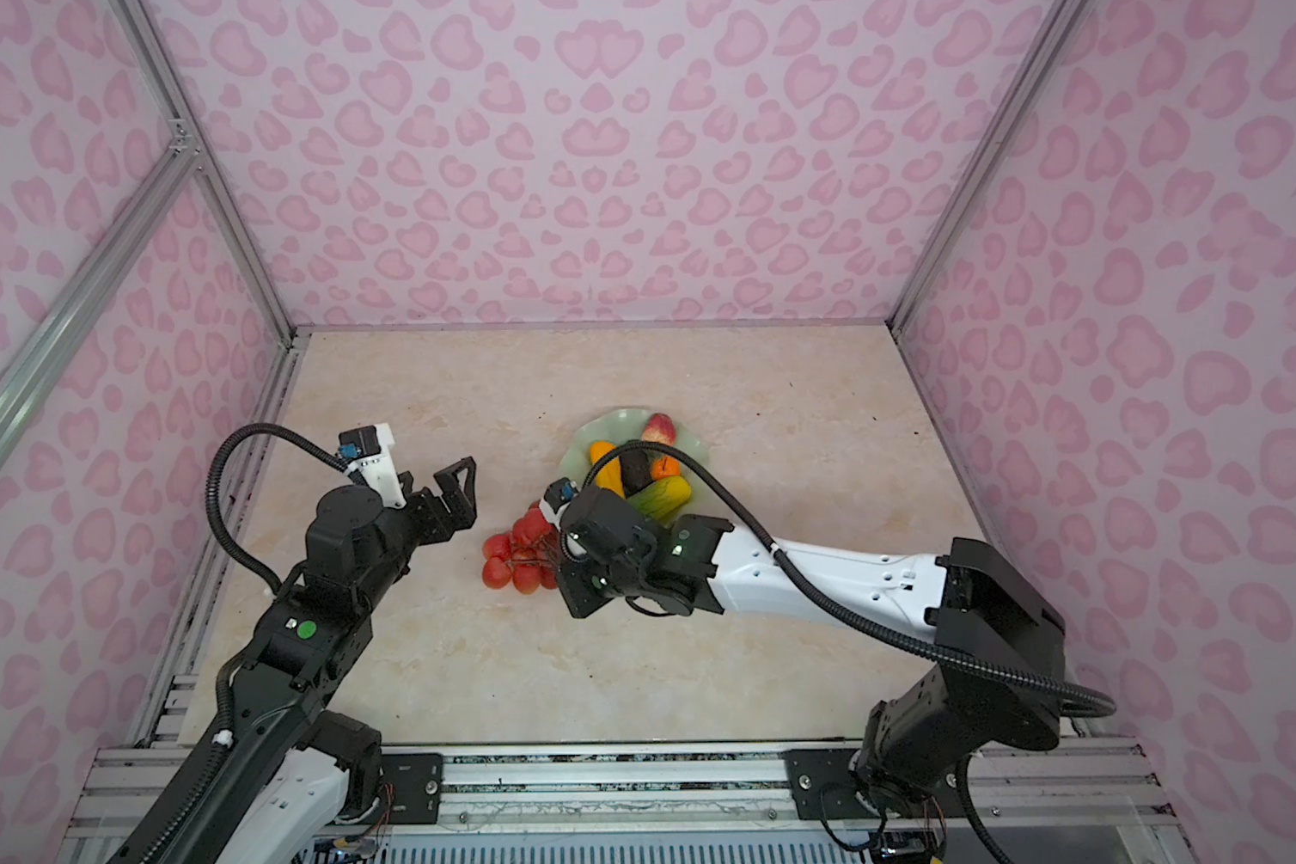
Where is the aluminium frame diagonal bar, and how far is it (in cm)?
(179, 155), 91.4 cm
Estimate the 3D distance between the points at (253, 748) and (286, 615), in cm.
10.3
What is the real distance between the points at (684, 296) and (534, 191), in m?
0.359
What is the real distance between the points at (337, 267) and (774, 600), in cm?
93.9
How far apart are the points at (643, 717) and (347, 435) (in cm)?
50.7
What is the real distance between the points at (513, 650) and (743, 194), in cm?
78.7
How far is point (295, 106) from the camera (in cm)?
93.7
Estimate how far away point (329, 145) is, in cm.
98.9
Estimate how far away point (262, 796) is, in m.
0.583
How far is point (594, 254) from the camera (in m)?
1.152
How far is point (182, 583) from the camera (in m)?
0.961
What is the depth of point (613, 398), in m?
1.129
